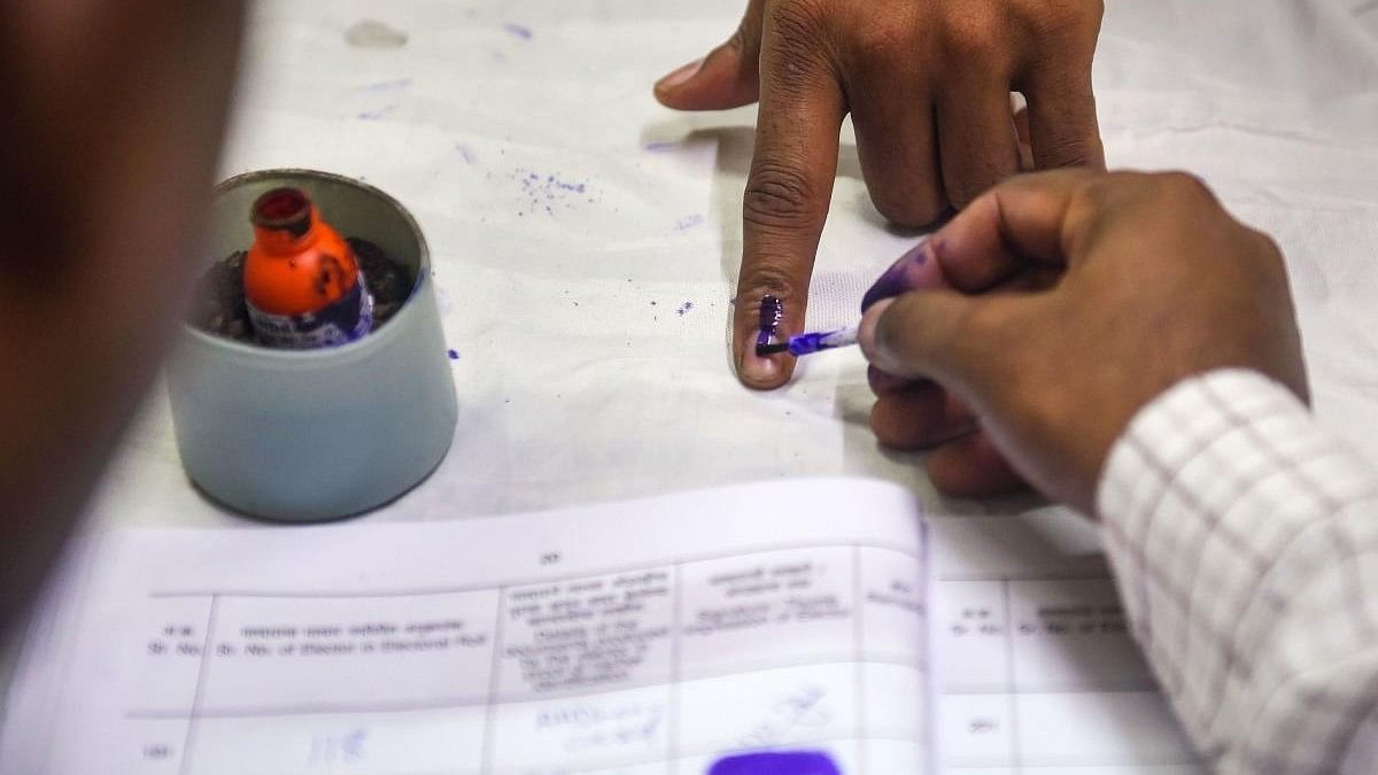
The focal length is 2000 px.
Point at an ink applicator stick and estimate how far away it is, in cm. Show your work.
Pixel: (799, 340)
Opposite edges: (760, 327), (854, 343)
Span in the image = √((854 − 760)² + (343 − 327)²) = 95 px
Physical span ≈ 2.5 cm
Distance from the camera = focal length × physical span / span in the image = 2000 × 2.5 / 95 = 52.6 cm
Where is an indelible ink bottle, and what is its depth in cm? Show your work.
Pixel: (302, 278)
Opposite edges: (269, 192), (330, 347)
Span in the image = √((330 − 269)² + (347 − 192)²) = 167 px
Physical span ≈ 3.9 cm
Distance from the camera = focal length × physical span / span in the image = 2000 × 3.9 / 167 = 46.7 cm
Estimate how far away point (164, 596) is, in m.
0.48
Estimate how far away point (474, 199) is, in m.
0.59
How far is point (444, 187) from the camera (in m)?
0.59
